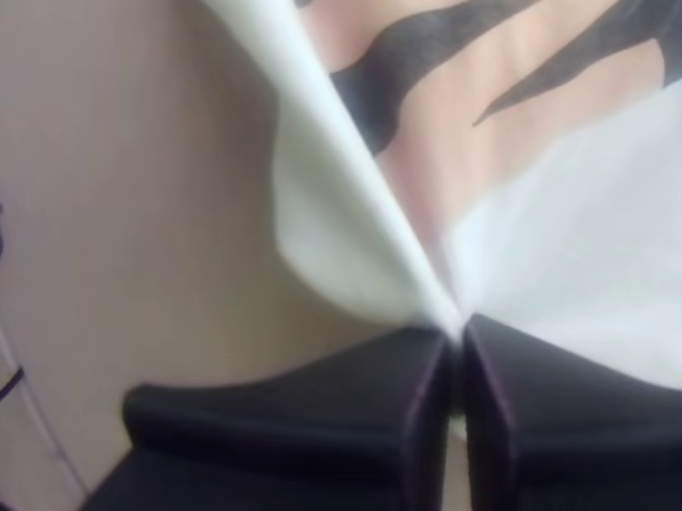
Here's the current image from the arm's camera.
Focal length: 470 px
> Camera distance of point [373, 21]? No need to be exact. Reply in plain English.
The range from the camera to point [373, 21] is 14 centimeters.
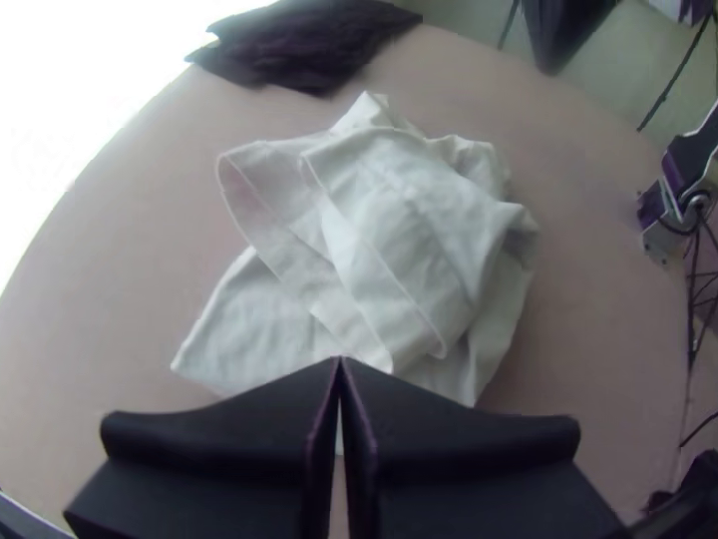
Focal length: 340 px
> Camera distance of the rumpled shirt at [402, 241]? No need to be exact. Reply in plain English.
The range from the camera to the rumpled shirt at [402, 241] is 16 centimeters.
